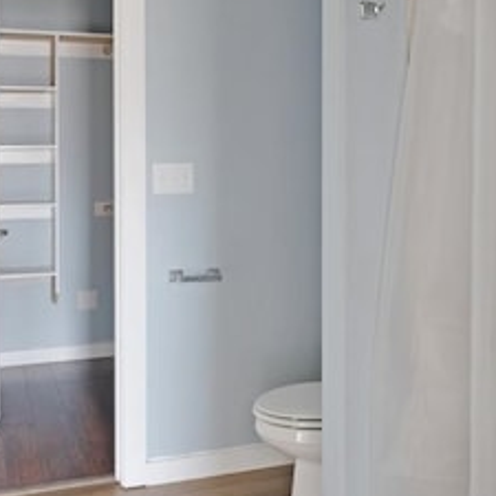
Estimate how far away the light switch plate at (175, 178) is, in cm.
257.4
